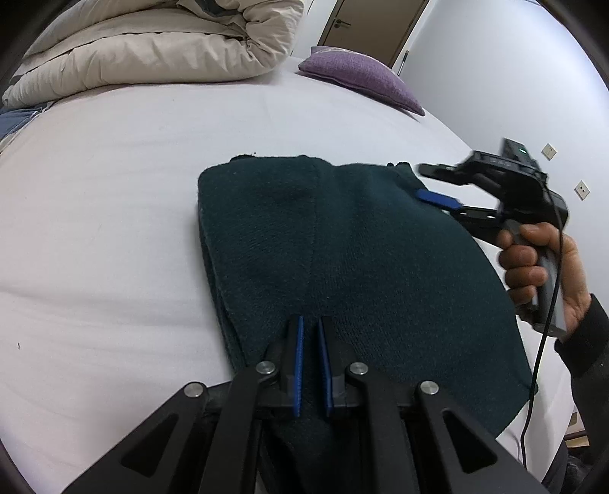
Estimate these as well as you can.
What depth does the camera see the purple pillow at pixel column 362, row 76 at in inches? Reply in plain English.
Close to 20.0 inches.
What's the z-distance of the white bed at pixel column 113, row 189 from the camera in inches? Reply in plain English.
Maybe 5.1 inches.
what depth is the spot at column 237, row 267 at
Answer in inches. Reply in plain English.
Around 4.4 inches.
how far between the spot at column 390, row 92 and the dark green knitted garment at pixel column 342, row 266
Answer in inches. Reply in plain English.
roughly 27.6 inches
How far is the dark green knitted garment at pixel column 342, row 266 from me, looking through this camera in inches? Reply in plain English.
Close to 4.8 inches.
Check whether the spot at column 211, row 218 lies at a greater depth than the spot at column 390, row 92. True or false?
false
